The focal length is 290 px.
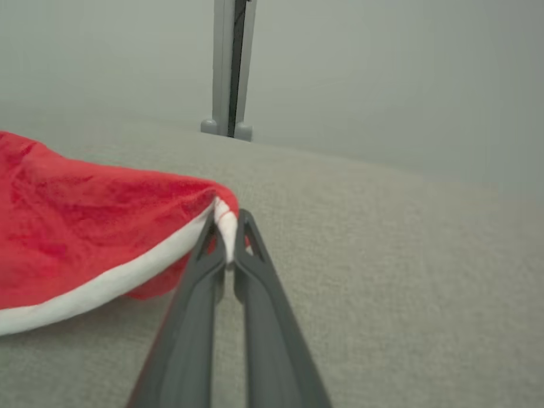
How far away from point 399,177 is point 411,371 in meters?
0.21

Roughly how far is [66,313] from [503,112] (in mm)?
710

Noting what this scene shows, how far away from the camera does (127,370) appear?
0.13 m

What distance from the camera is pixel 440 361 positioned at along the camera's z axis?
16.9cm

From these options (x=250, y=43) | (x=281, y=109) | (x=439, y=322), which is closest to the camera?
(x=439, y=322)

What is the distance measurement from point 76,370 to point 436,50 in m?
0.63

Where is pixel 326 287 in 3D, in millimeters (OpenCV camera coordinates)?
(34, 54, 191)

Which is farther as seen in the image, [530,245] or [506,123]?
[506,123]

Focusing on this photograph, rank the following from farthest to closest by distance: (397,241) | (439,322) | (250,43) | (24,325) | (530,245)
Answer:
(250,43), (530,245), (397,241), (439,322), (24,325)

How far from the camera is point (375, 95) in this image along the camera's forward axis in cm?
56.7

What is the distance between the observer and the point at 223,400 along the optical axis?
0.13 metres

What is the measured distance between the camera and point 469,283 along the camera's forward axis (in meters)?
0.22

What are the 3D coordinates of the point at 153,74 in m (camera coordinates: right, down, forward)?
(-0.246, -0.272, 0.571)

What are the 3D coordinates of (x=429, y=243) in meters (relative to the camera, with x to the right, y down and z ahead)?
(0.123, 0.031, 0.243)

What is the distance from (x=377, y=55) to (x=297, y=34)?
145mm

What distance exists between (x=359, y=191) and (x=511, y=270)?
0.13 m

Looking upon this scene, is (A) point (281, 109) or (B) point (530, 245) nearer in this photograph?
(B) point (530, 245)

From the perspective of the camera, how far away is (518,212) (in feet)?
1.00

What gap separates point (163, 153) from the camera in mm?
285

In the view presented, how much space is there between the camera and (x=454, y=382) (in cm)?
16.1

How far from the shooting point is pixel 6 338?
0.13 meters

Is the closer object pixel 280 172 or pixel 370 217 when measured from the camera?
pixel 370 217

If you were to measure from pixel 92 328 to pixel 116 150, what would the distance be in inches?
7.47
